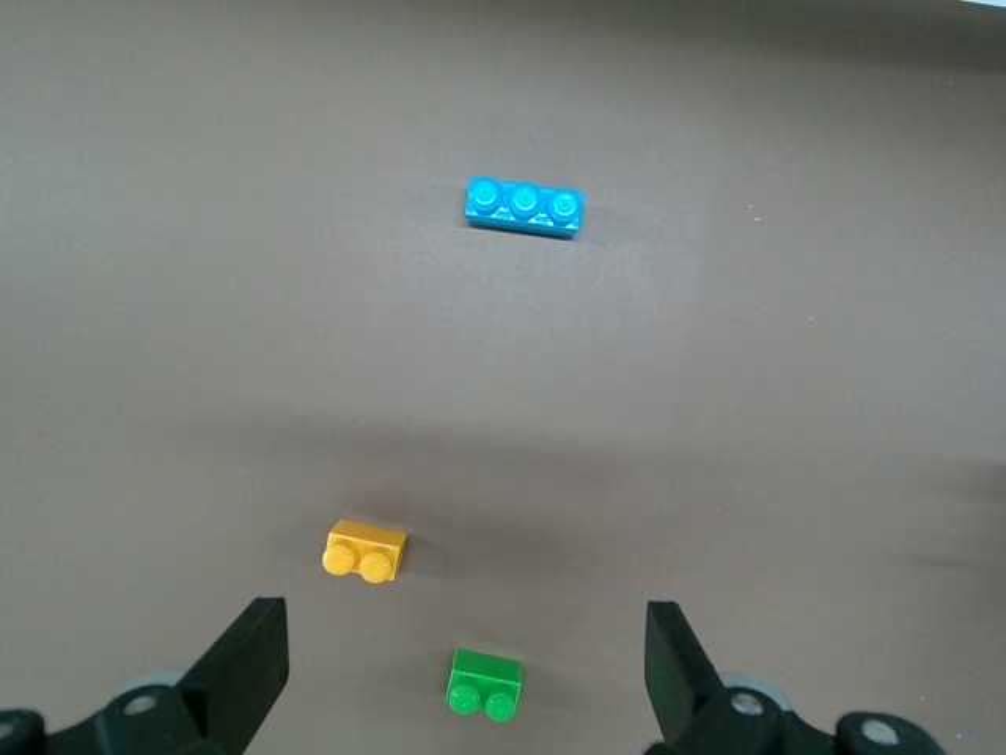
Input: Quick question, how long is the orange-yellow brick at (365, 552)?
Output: 6.5 cm.
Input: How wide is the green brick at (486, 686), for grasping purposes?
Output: 6.5 cm.
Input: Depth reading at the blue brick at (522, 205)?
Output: 48.2 cm.
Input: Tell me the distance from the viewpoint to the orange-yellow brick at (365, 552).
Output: 51.8 cm.
